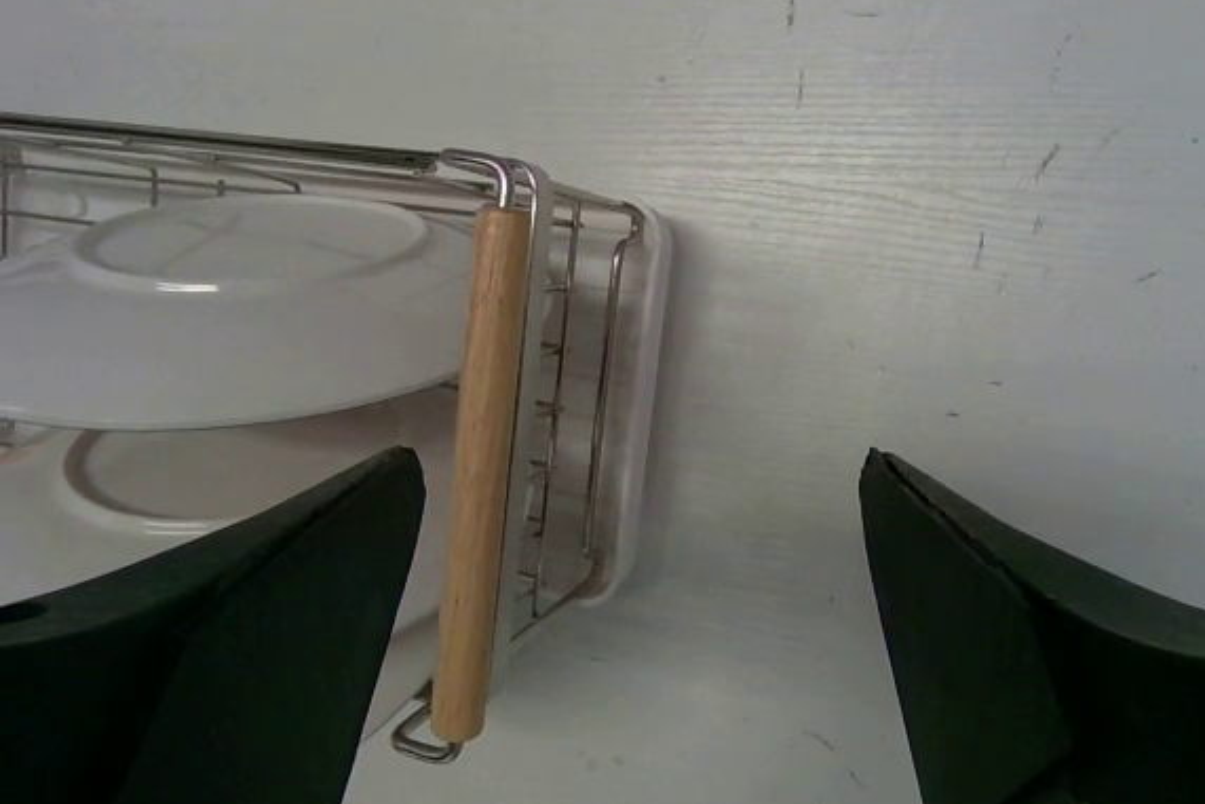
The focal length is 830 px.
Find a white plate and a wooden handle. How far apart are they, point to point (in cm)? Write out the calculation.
White plate: at (241, 309), depth ≈ 23.3 cm
Wooden handle: at (490, 372), depth ≈ 21.2 cm
Offset in the image plane ≈ 7.8 cm
Depth offset = 23.3 − 21.2 = 2.1 cm
Total distance = √(offset in the image plane² + depth offset²) = √(7.8² + 2.1²) = 8.1 cm
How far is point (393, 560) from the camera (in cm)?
13.6
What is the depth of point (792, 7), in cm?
35.6
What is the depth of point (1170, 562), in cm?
32.9
